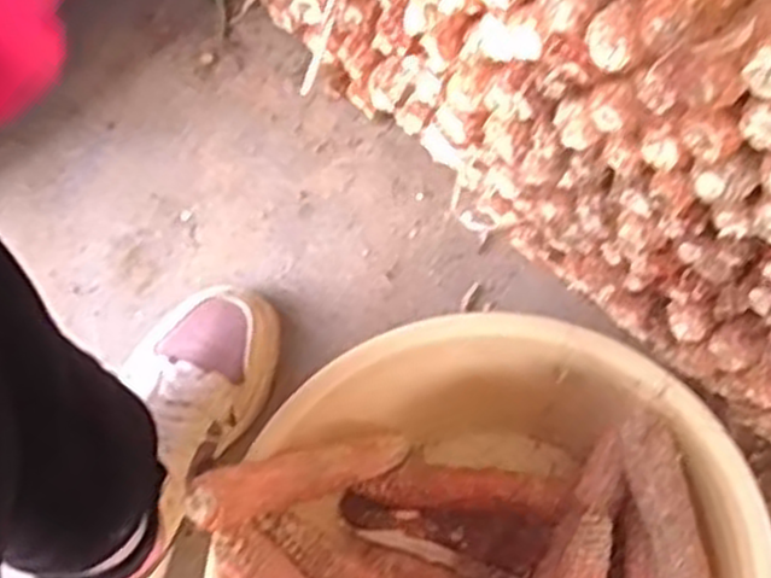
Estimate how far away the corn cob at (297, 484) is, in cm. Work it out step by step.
Edges: (186, 507), (408, 452)
Actual size ≈ 14.1 cm
Size in the image = √((408 − 186)² + (507 − 452)²) = 229 px
Focal length ≈ 940 px
Depth = focal length × actual size / size in the image = 940 × 14.1 / 229 = 57.9 cm
